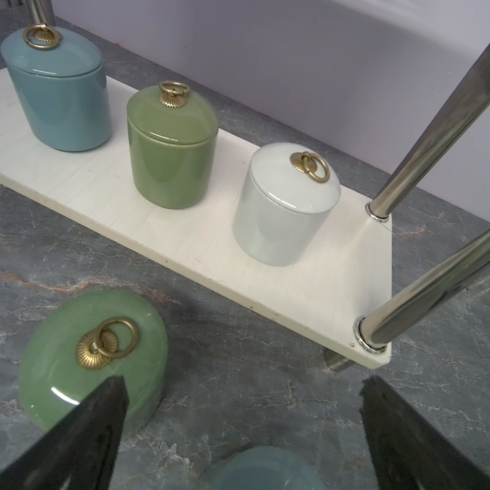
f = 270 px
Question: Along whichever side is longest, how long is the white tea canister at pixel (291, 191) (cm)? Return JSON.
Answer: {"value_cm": 9.8}

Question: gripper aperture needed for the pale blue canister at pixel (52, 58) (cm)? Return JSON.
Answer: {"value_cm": 7.6}

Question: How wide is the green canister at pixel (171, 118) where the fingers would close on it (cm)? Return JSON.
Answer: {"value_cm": 7.1}

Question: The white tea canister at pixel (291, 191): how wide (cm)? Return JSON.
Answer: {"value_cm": 6.8}

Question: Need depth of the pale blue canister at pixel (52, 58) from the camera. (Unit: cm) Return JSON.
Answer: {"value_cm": 22.1}

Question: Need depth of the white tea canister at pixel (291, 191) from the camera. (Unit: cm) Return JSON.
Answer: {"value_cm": 19.9}

